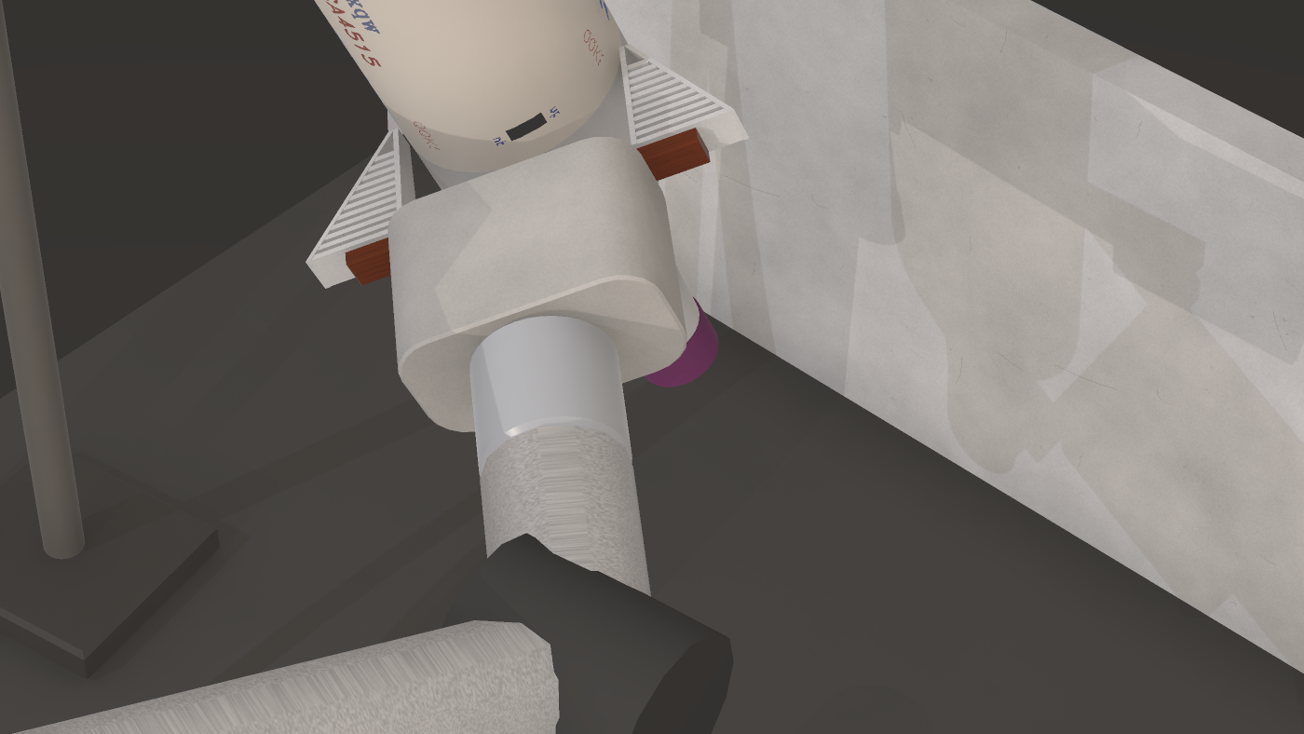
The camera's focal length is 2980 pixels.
The point at <15, 154> sits 1003 millimeters from the camera.
As the crow flies, the point at <15, 154> to the point at <907, 729> is 385 millimeters.
The segment joining the point at <606, 433> and the point at <1, 380> has a length of 1420 millimeters.
The camera is separated from the point at <1, 380> by 2179 millimeters.
The distance between the camera and the point at <907, 729> comes out to 1106 millimeters.
The camera depth at the point at <217, 132> is 2392 millimeters.
In camera coordinates, the point at <56, 524> has a depth of 1124 millimeters.
